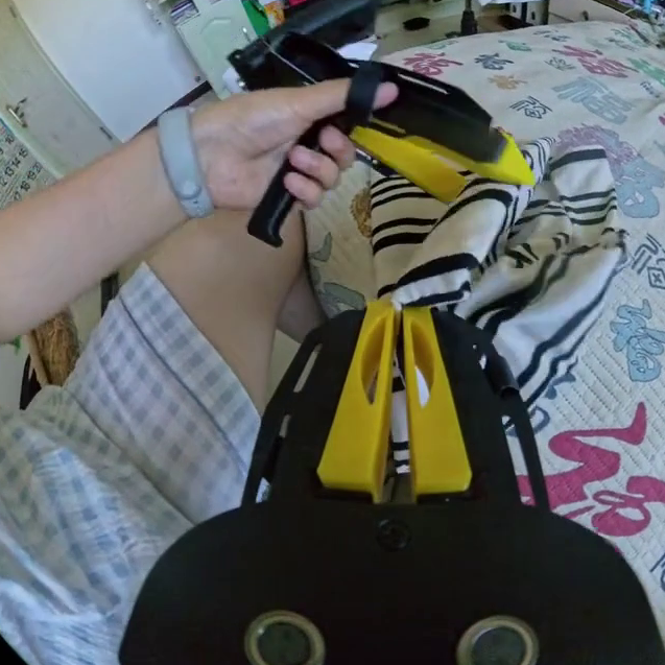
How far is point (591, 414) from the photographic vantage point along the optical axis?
16.5 centimetres

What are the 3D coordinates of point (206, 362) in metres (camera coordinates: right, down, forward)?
(-0.098, 0.024, 0.220)

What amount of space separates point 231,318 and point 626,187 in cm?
44.3

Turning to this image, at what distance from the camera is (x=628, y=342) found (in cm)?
16.3

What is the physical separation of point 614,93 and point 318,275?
57.3cm

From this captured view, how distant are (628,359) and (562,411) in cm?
8.0

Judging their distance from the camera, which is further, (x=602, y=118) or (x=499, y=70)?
(x=499, y=70)

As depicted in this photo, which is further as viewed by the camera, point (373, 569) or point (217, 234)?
point (217, 234)

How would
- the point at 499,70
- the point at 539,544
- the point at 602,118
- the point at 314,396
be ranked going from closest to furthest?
the point at 539,544
the point at 314,396
the point at 602,118
the point at 499,70

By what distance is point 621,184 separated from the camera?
7.64 inches

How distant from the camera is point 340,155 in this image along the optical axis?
169 millimetres

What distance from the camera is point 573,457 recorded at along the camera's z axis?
0.163 meters

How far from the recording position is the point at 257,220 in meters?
0.187

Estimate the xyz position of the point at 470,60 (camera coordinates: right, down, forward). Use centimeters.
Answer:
(21.2, -47.8, 33.3)

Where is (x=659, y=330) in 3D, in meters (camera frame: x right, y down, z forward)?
(0.284, 0.005, 0.151)

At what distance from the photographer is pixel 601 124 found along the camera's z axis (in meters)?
0.219

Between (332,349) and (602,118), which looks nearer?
(332,349)

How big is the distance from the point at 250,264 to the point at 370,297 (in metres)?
0.115

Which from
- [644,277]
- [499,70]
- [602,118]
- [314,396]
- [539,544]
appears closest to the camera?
[539,544]

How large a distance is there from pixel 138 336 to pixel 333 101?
203mm

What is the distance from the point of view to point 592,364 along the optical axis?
174 millimetres

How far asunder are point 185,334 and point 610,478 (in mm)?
352

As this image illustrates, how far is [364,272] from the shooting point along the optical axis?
27.0cm
